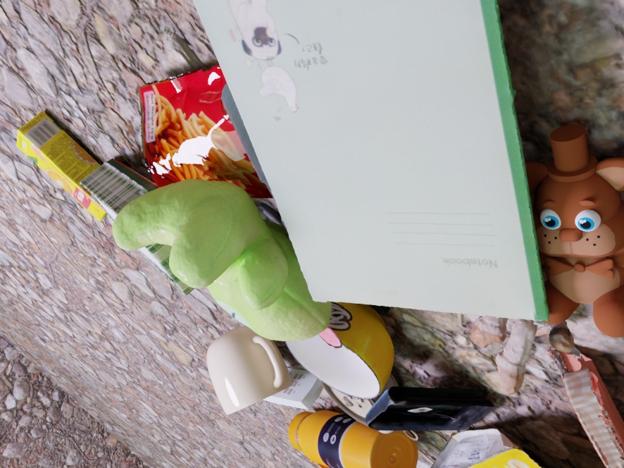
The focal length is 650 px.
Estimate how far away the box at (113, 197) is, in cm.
69.1
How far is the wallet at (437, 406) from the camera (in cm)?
67.6
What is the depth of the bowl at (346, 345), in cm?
67.3
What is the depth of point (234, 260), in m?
0.507
